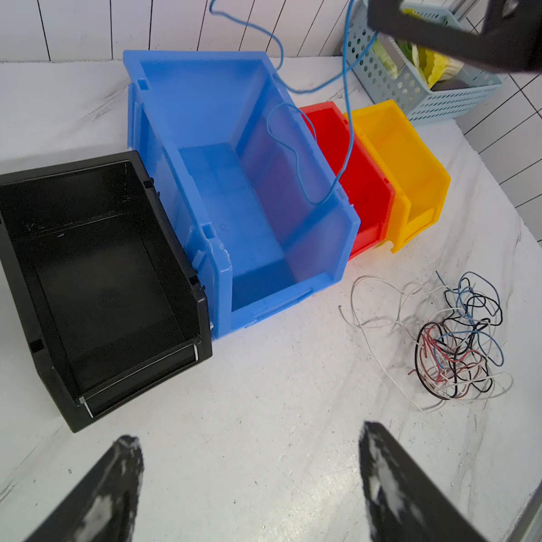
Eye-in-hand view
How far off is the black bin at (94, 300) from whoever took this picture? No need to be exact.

About 28 cm.

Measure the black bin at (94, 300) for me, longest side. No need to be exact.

Roughly 18 cm.

